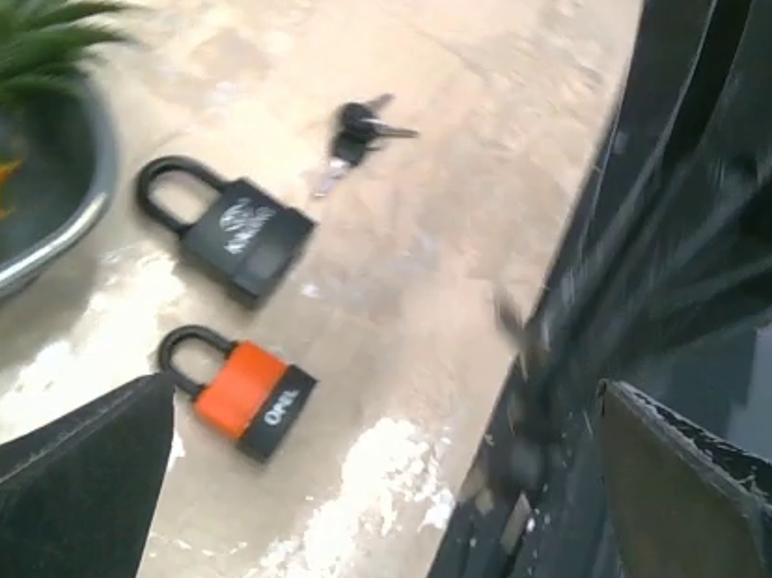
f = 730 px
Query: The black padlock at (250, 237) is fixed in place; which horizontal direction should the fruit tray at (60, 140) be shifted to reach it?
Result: Right.
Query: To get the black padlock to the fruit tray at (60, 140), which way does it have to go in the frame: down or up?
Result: Up.
